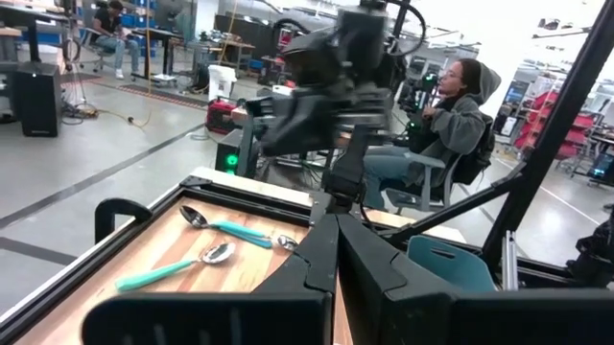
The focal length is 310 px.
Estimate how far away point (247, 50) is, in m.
4.905
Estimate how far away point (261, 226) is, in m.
0.683
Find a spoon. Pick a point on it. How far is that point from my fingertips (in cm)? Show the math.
Where the fingertips would meet: pixel (337, 229), depth: about 11.0 cm
Spoon: pixel (216, 255), depth: about 55.8 cm
Ahead = object depth - fingertip depth = 55.8 - 11.0 = 44.8 cm
Right of the fingertips: about -17.7 cm
Down from the fingertips: about 12.6 cm
Distance = sqrt(ahead^2 + right^2 + down^2) = sqrt(44.8^2 + (-17.7)^2 + 12.6^2) = 49.8 cm
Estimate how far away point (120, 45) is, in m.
4.783
